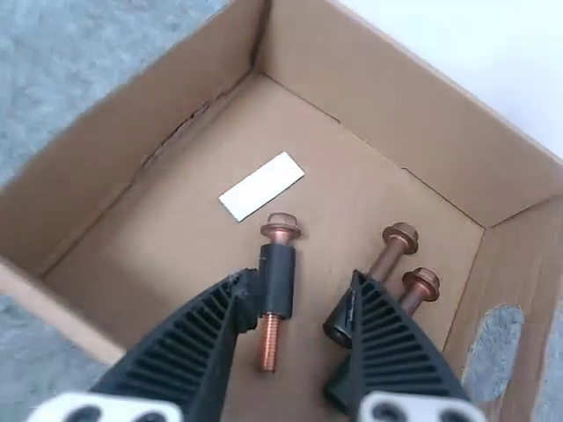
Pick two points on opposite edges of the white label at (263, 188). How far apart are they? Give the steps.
Real size ~ 1.8 cm
Edge pixels: (252, 173), (271, 199)
Apparent size = sqrt((271 - 252)**2 + (199 - 173)**2) = 32 px
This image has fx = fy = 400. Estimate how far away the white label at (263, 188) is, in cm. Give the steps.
Distance = focal length * real size / apparent size = 400 * 1.8 / 32 = 22.5 cm
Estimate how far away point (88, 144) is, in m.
0.149
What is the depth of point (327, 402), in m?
0.186
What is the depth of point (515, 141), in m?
0.199
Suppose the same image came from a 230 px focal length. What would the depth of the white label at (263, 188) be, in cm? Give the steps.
Distance = focal length * real size / apparent size = 230 * 1.8 / 32 = 12.9 cm
